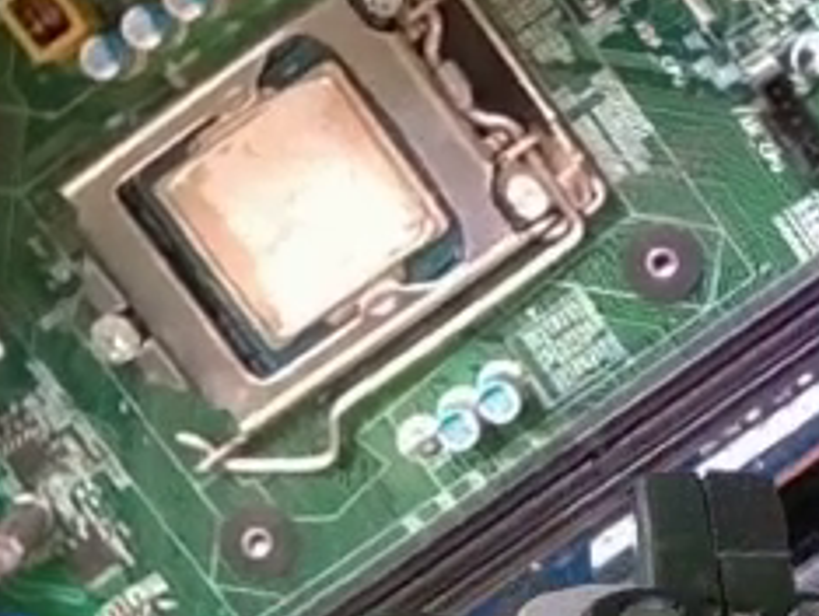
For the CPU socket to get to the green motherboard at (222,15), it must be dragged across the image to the left.
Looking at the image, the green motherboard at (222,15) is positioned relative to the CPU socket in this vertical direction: up.
